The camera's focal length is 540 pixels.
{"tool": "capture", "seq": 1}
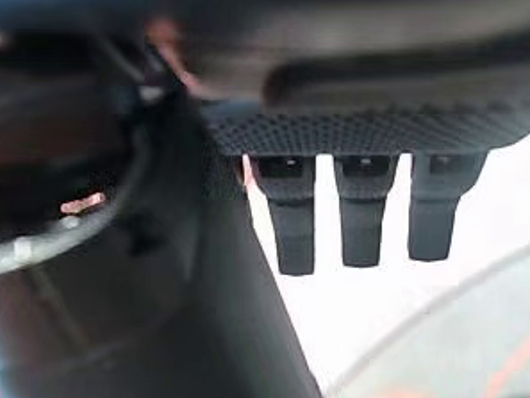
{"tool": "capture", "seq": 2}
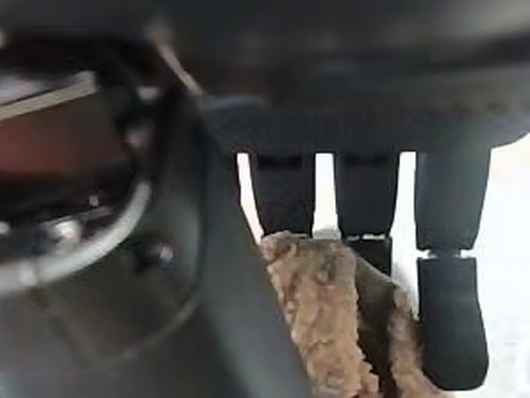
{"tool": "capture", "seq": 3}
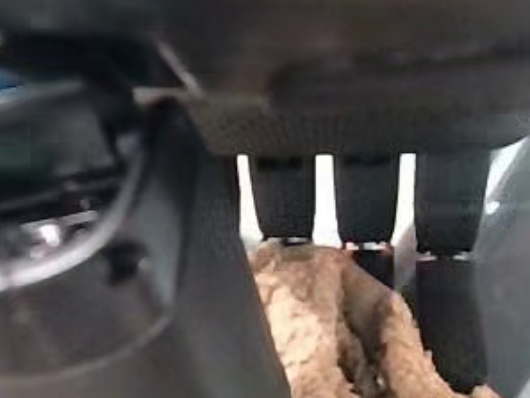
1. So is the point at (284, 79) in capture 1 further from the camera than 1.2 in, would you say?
yes
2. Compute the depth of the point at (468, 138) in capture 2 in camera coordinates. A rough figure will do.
3 in
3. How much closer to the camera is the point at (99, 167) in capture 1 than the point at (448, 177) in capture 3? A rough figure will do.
2 in
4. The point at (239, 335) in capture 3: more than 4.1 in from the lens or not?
no
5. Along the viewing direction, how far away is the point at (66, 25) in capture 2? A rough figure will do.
2 in
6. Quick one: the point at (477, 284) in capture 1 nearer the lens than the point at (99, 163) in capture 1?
no
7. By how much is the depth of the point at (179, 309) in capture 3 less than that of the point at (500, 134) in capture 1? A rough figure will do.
1 in
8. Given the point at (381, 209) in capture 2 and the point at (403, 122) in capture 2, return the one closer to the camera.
the point at (403, 122) in capture 2
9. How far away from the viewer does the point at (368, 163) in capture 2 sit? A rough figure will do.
5 in
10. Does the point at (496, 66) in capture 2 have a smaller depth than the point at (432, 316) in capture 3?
yes
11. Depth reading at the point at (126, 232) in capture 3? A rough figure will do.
2 in
